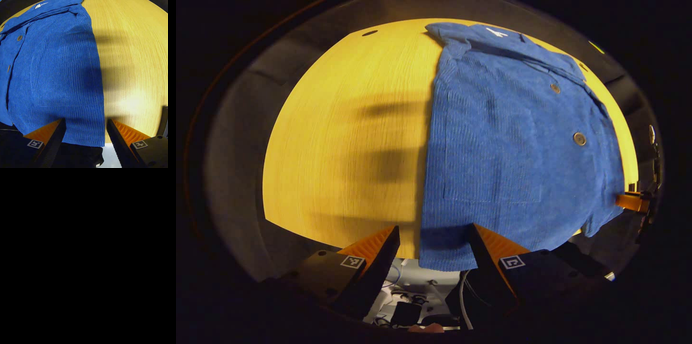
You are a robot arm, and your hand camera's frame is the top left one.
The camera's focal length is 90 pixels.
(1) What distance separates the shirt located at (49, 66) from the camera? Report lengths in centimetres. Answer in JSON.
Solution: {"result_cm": 15.3}
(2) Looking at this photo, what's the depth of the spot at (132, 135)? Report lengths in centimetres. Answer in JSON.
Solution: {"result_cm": 8.4}
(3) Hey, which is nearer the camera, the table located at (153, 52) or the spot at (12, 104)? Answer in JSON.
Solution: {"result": "table located at (153, 52)"}
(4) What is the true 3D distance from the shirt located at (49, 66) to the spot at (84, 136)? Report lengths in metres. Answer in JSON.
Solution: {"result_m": 0.149}
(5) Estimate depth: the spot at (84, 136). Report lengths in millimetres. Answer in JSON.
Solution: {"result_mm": 129}
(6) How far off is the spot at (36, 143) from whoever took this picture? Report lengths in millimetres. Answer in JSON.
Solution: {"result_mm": 64}
